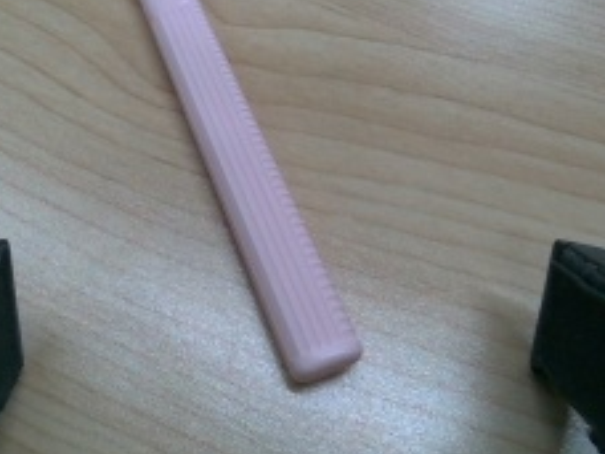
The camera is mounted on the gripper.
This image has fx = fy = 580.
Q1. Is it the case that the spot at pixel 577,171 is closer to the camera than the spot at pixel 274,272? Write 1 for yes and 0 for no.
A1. 0

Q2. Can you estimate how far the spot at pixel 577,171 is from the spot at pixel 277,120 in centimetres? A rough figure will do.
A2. 6 centimeters

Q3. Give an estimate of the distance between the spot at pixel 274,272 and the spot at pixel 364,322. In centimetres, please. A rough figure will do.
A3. 2 centimeters

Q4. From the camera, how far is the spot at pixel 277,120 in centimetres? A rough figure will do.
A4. 12 centimeters

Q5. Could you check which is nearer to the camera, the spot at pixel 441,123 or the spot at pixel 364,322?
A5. the spot at pixel 364,322

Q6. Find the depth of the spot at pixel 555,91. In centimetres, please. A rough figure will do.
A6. 14 centimeters

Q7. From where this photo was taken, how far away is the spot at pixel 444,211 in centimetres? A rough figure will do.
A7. 12 centimeters

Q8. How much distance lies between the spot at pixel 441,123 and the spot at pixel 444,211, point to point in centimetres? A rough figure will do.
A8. 2 centimeters

